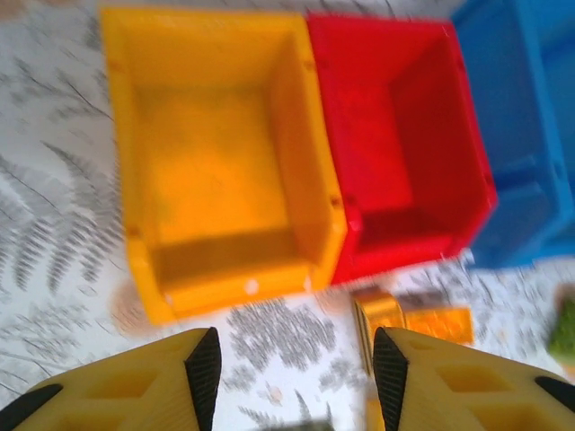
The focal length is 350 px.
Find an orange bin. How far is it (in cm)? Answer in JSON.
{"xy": [216, 22], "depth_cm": 20.4}
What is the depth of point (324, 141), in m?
0.214
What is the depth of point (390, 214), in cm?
30.7
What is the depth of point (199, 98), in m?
0.270
